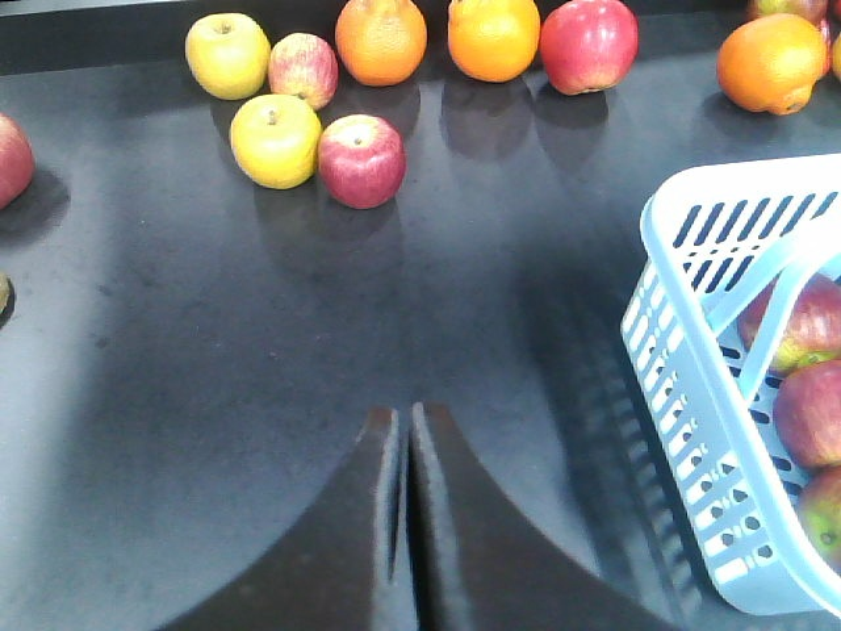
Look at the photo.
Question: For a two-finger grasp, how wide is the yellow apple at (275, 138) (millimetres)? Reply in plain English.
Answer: Around 76 millimetres, I'd say.

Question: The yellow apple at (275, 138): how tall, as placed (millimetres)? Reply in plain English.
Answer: I'd say 65 millimetres.

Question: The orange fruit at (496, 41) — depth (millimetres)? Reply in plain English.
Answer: Close to 628 millimetres.

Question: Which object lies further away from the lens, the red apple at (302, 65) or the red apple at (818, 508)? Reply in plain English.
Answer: the red apple at (302, 65)

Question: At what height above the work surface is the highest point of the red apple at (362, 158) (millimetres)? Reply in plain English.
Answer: Its top is 66 millimetres up.

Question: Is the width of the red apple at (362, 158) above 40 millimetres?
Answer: yes

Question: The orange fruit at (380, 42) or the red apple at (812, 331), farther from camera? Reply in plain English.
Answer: That's the orange fruit.

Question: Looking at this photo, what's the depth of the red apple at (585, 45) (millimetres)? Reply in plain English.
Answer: About 614 millimetres from the camera.

